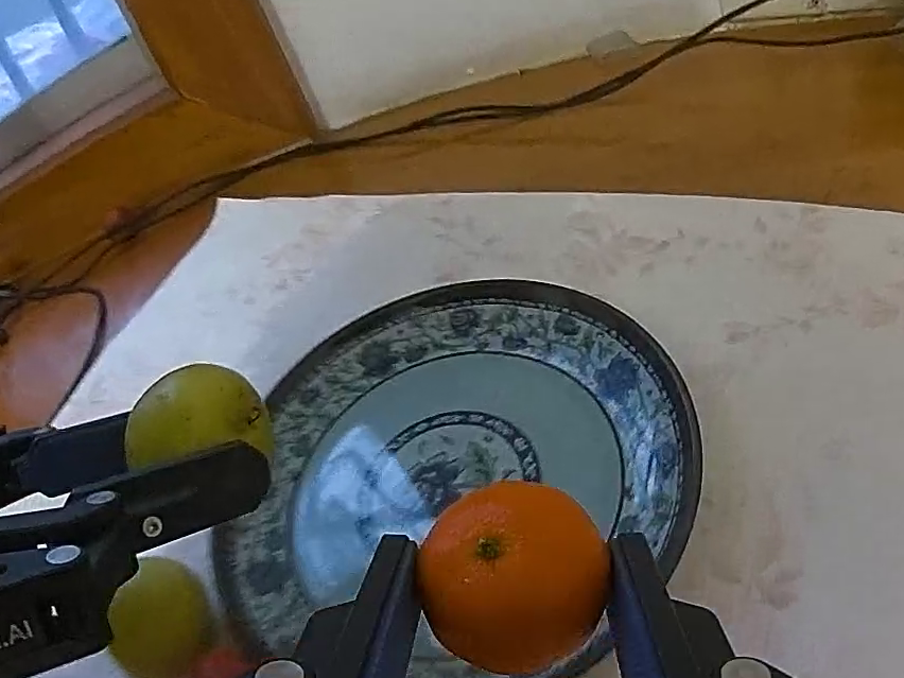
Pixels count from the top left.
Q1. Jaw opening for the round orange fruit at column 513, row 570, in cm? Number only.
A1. 3.4

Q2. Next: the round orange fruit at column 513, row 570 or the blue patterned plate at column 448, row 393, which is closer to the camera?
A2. round orange fruit

